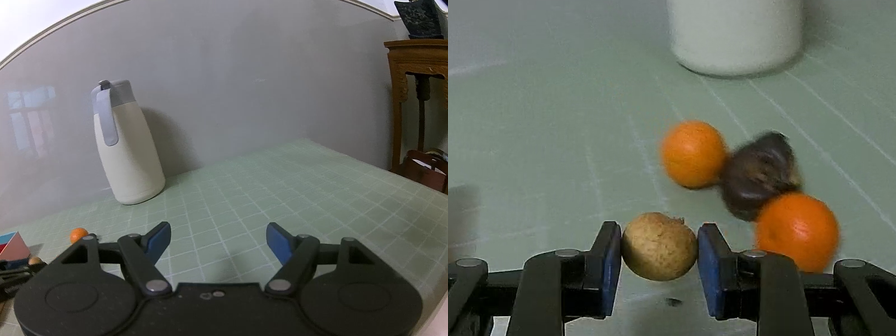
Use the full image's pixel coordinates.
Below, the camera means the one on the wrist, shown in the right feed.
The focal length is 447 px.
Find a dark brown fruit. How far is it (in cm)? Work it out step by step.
Location: (760, 177)
Edge pixels: (722, 200), (793, 151)
Apparent size = √((793 − 722)² + (200 − 151)²) = 86 px
Real size ≈ 4.7 cm
Distance = focal length × real size / apparent size = 447 × 4.7 / 86 = 24.4 cm
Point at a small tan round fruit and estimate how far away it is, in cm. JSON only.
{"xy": [659, 246], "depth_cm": 13.2}
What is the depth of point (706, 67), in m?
0.400
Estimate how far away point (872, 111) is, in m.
0.320
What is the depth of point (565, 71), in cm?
46.1
